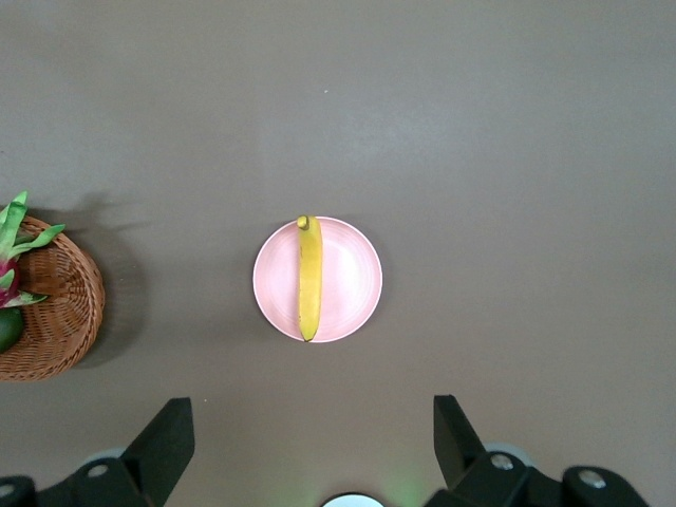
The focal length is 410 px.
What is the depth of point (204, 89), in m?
0.596
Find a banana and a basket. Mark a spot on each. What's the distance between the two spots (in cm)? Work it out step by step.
Banana: pixel (308, 224), depth: about 57.7 cm
Basket: pixel (61, 324), depth: about 62.1 cm
Gap across the image: about 41.1 cm
Depth gap = 62.1 - 57.7 = 4.4 cm
Straight-line distance = sqrt(gap across the image^2 + depth gap^2) = sqrt(41.1^2 + 4.4^2) = 41.3 cm
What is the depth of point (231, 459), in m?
0.692
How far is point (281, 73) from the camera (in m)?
0.598
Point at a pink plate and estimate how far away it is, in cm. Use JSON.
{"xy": [353, 271], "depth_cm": 64.2}
